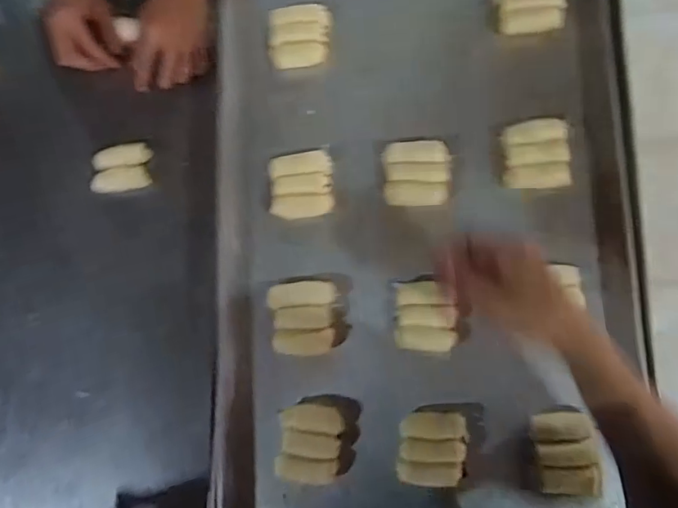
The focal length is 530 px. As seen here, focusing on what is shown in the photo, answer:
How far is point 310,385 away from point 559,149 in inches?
15.09

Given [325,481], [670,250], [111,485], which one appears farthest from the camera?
[670,250]

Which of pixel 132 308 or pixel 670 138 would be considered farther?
pixel 670 138

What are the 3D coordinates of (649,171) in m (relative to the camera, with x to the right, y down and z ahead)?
(0.886, -0.234, 1.518)

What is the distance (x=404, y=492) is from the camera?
57.7cm

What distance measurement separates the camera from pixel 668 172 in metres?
1.470

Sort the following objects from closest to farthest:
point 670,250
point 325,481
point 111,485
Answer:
point 325,481 < point 111,485 < point 670,250

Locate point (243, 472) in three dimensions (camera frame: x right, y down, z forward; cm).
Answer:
(-10.7, 24.4, 59.4)

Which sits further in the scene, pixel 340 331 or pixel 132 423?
pixel 132 423

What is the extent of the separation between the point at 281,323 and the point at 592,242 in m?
0.368

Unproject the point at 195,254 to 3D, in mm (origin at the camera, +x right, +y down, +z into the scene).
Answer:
(-187, 1, 692)

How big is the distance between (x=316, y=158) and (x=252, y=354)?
0.242m

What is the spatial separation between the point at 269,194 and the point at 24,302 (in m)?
0.363

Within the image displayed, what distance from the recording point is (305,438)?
1.892 ft

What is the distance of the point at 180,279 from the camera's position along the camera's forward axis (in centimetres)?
69.1

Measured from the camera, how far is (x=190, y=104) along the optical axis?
0.718 metres

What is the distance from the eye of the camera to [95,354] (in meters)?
0.683

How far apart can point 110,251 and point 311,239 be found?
274mm

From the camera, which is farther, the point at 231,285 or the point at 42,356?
the point at 42,356

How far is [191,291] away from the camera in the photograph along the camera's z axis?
2.270ft

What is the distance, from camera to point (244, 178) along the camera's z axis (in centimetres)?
63.5

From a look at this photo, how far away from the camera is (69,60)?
699 millimetres

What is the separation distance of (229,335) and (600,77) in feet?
1.689
